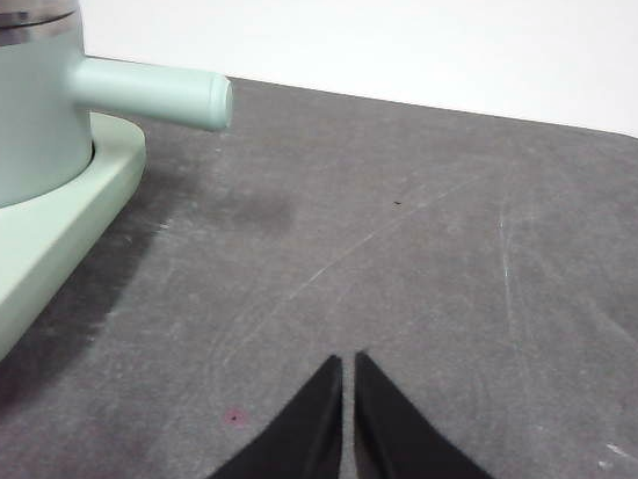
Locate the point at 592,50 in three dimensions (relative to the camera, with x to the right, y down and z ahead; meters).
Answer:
(0.343, -0.238, 0.646)

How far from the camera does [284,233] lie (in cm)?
39.1

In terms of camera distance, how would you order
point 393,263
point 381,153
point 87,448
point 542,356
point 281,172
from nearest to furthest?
1. point 87,448
2. point 542,356
3. point 393,263
4. point 281,172
5. point 381,153

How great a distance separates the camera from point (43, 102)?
273 millimetres

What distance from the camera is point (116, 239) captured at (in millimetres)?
359

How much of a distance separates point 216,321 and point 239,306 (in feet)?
0.061

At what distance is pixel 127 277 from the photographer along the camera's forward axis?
32.6 centimetres

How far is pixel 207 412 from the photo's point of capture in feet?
0.823

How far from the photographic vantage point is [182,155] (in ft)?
1.564

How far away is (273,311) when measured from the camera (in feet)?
1.036

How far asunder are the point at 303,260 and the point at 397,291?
69mm

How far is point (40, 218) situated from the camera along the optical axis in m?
0.273

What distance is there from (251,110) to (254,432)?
42.8cm

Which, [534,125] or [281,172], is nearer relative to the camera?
[281,172]

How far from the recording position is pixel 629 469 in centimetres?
24.7

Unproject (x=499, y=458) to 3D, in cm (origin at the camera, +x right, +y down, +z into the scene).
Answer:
(8.6, 10.5, 24.5)

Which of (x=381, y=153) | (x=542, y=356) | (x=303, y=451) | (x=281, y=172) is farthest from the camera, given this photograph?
(x=381, y=153)

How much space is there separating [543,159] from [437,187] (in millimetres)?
177

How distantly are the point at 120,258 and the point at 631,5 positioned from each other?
2.109ft

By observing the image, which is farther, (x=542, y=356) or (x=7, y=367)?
(x=542, y=356)

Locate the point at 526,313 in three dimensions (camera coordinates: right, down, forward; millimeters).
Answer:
(138, 49, 342)

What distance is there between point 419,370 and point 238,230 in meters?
0.171

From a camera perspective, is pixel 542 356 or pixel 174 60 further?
pixel 174 60
